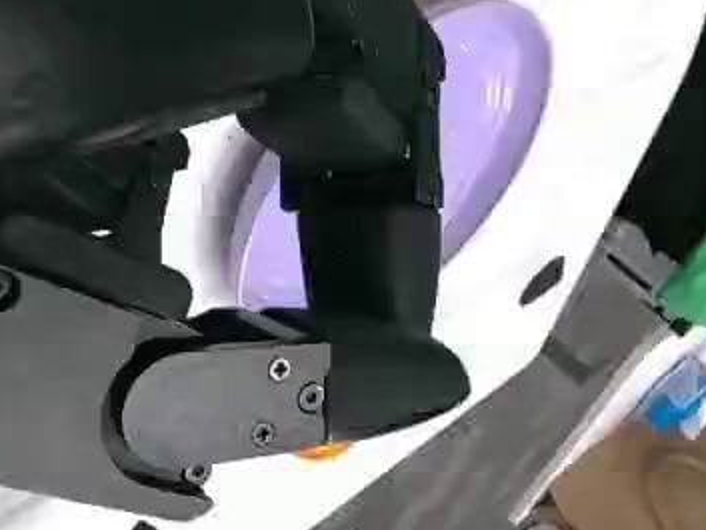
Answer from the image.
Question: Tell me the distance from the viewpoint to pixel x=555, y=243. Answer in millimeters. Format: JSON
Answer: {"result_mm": 673}

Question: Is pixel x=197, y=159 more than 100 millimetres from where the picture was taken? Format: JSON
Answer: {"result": true}

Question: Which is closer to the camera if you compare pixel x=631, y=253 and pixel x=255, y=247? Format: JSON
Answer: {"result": "pixel x=255, y=247"}

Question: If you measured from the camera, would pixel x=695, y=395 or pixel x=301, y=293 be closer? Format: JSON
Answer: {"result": "pixel x=301, y=293"}

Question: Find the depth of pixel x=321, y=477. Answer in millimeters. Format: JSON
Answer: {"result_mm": 673}

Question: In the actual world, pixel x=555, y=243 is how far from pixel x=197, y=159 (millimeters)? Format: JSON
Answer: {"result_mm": 439}

